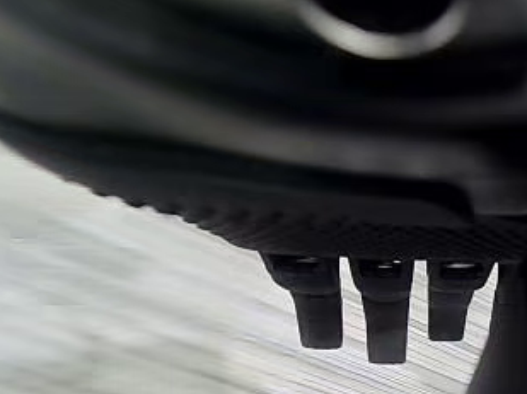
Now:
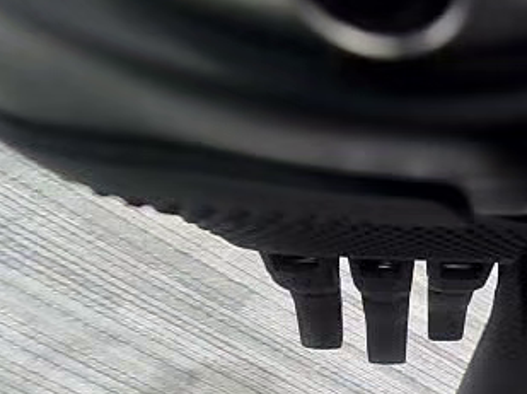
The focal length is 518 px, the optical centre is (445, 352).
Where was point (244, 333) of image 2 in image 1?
[154, 308]
